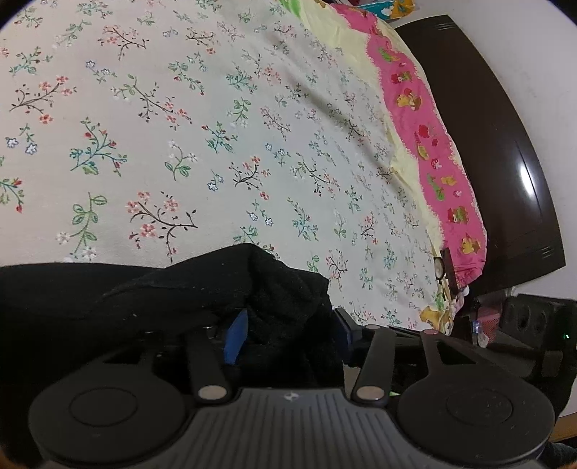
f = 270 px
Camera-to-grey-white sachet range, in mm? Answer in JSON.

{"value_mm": null}

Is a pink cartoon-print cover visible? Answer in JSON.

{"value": true}

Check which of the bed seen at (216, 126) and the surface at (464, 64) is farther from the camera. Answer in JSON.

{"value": "surface at (464, 64)"}

